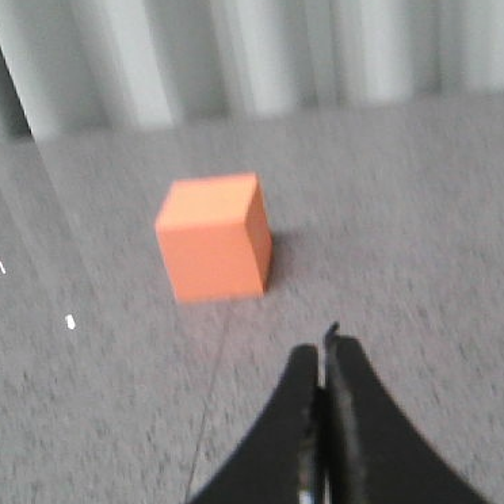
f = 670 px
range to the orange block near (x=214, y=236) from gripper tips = 0.31 m
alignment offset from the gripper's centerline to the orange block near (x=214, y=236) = left by 0.07 m / down by 0.09 m
